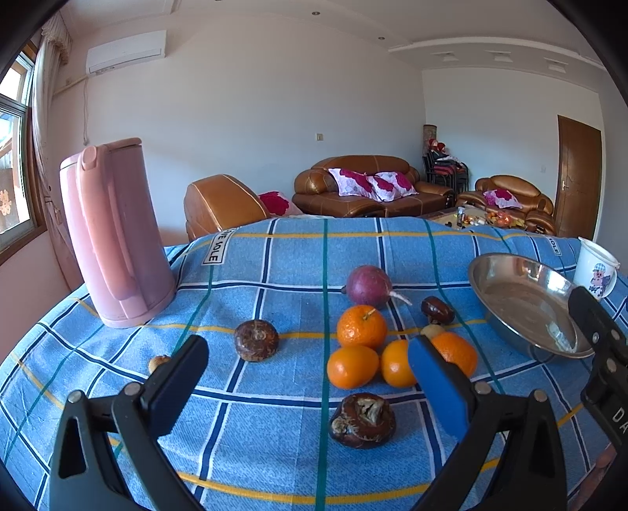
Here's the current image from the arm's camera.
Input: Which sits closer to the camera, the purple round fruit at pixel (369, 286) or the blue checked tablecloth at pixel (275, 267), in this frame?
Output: Should be the purple round fruit.
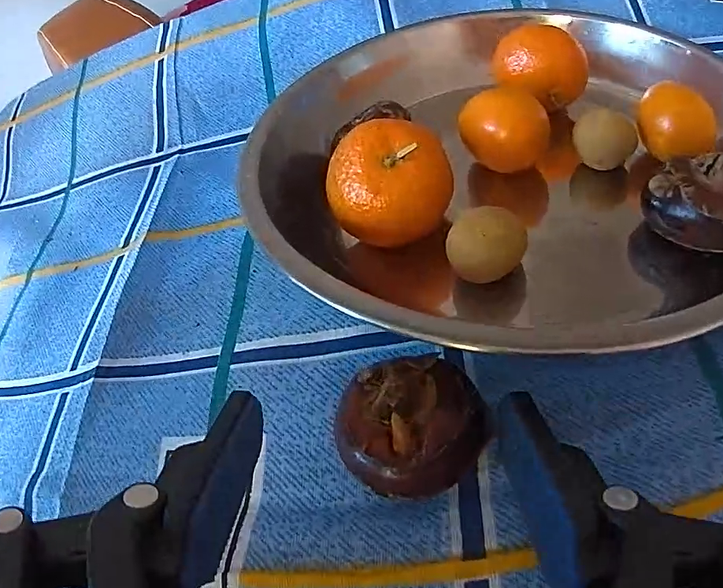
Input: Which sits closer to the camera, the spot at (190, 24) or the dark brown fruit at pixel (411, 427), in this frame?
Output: Should be the dark brown fruit at pixel (411, 427).
